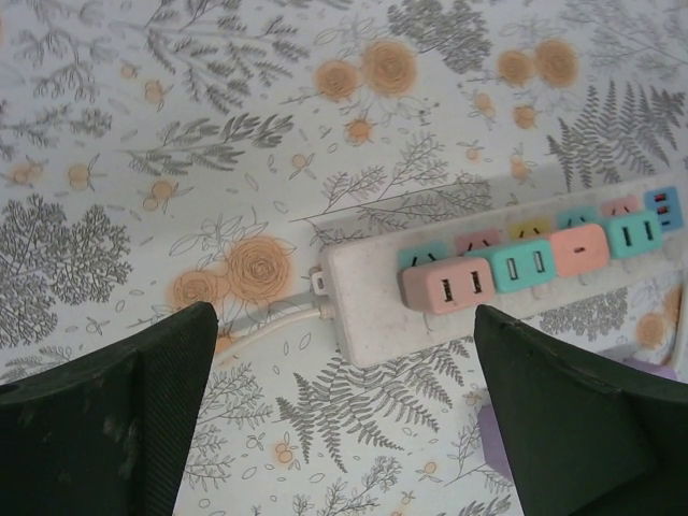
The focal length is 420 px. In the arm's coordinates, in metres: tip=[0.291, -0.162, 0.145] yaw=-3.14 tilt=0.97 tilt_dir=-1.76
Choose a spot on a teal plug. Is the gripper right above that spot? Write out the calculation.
Teal plug: at (634, 233)
Where the gripper would land: (288, 302)
Error right in the picture ~ 0.205 m
Error up in the picture ~ 0.044 m
Picture right, in the arm's axes = (cos(yaw), sin(yaw)) = (cos(-3.14), sin(-3.14)) = (-1.000, -0.002)
Picture up, in the arm's axes = (-sin(yaw), cos(yaw)) = (0.002, -1.000)
Move = error right * picture right + error up * picture up = 0.205 * (-1.000, -0.002) + 0.044 * (0.002, -1.000) = (-0.205, -0.044) m
Goal = tip + move = (0.291, -0.162) + (-0.205, -0.044) = (0.086, -0.206) m
Length of the move = sqrt((-0.205)**2 + (-0.044)**2) = 0.210 m
Lined up (within 0.02 m)? 0.210 >= 0.02, so no
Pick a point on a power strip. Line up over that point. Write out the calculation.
Power strip: at (378, 330)
Where the gripper would land: (288, 302)
Error right in the picture ~ 0.053 m
Error up in the picture ~ -0.017 m
Picture right, in the arm's axes = (cos(yaw), sin(yaw)) = (cos(-3.14), sin(-3.14)) = (-1.000, -0.002)
Picture up, in the arm's axes = (-sin(yaw), cos(yaw)) = (0.002, -1.000)
Move = error right * picture right + error up * picture up = 0.053 * (-1.000, -0.002) + (-0.017) * (0.002, -1.000) = (-0.053, 0.017) m
Goal = tip + move = (0.291, -0.162) + (-0.053, 0.017) = (0.238, -0.145) m
Length of the move = sqrt((-0.053)**2 + 0.017**2) = 0.056 m
Already lined up (within 0.02 m)? 0.056 >= 0.02, so no
